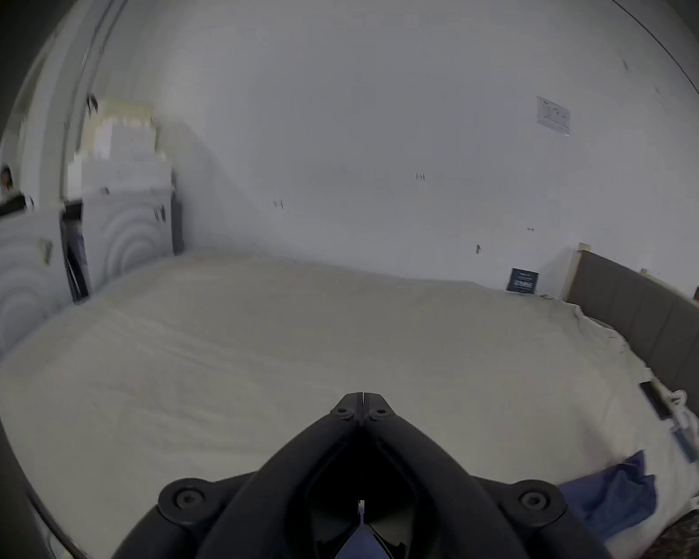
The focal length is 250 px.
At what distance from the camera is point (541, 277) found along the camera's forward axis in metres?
1.095

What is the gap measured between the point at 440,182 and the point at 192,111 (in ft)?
4.578

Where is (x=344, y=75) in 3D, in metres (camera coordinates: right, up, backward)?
(-0.038, 0.944, -0.924)

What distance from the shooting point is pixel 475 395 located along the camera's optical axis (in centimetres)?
43.3

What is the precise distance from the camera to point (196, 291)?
708 mm

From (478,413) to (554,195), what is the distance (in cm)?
119.1

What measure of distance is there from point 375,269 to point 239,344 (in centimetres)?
80.4

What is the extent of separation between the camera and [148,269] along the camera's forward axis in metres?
0.821

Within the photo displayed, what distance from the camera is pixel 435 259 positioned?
1147mm

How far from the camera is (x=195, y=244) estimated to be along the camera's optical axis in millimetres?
1286

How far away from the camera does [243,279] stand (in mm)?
850

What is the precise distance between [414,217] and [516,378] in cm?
81.4

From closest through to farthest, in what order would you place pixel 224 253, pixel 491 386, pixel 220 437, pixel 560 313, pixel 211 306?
1. pixel 220 437
2. pixel 491 386
3. pixel 211 306
4. pixel 560 313
5. pixel 224 253

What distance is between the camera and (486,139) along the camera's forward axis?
36.76 inches

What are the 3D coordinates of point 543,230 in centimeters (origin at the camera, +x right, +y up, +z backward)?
(98.7, 25.7, -101.9)

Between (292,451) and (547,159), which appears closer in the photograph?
(292,451)

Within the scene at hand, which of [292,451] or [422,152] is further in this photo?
[422,152]

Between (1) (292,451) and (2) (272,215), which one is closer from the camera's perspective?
(1) (292,451)

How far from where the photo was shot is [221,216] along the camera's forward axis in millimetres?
1218

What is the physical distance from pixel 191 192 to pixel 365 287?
3.649 ft

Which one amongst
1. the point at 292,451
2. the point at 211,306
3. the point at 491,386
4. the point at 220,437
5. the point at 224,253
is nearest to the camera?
the point at 292,451

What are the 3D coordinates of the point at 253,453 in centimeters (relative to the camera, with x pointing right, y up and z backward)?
(-13.8, -24.3, -28.4)

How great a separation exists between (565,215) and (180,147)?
2148mm
